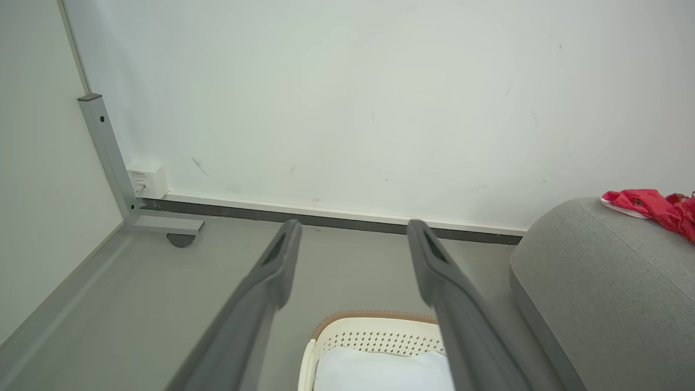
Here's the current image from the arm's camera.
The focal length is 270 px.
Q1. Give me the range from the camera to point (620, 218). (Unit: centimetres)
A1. 49.1 cm

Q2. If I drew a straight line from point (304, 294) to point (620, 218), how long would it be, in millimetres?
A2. 688 mm

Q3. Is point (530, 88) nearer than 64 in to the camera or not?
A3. yes

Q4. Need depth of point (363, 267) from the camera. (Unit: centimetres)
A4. 76.0 cm

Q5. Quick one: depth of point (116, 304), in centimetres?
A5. 56.4 cm

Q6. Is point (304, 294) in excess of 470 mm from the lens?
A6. yes

